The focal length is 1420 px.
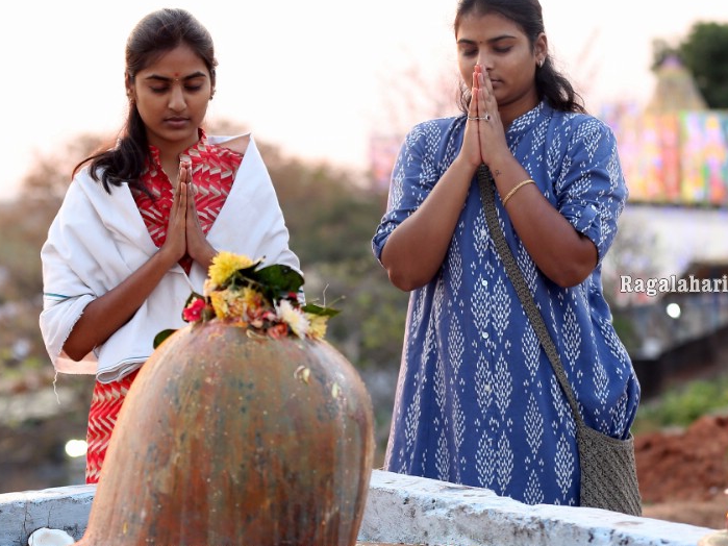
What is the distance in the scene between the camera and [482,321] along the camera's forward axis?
4.28 metres

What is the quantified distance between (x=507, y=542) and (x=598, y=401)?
500 mm

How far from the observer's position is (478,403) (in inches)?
169

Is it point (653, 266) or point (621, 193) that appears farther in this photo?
point (653, 266)

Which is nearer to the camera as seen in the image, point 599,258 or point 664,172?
point 599,258

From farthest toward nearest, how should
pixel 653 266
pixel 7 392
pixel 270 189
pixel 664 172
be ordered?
pixel 664 172, pixel 653 266, pixel 7 392, pixel 270 189

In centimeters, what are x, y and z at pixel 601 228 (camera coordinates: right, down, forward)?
(69, -13, 417)

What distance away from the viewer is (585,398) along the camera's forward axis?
4.22 metres

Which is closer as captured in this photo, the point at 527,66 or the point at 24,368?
the point at 527,66

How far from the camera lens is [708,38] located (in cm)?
3229

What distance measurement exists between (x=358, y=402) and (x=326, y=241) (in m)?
11.1

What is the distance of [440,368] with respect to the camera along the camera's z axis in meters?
4.40

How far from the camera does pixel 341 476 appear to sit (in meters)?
3.61

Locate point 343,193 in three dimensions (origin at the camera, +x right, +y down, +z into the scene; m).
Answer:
(-0.23, -0.86, 15.32)

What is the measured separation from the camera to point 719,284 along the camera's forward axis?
6.52 meters

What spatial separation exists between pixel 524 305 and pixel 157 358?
3.78 feet

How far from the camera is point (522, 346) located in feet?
13.9

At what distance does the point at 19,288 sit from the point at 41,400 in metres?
1.48

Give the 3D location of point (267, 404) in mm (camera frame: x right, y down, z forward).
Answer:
(-241, 328, 3526)

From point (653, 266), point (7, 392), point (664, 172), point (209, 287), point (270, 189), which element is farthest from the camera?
point (664, 172)

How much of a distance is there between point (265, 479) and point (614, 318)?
14.5 m

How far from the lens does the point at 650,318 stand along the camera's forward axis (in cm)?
1882

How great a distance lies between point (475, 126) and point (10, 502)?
2.00m
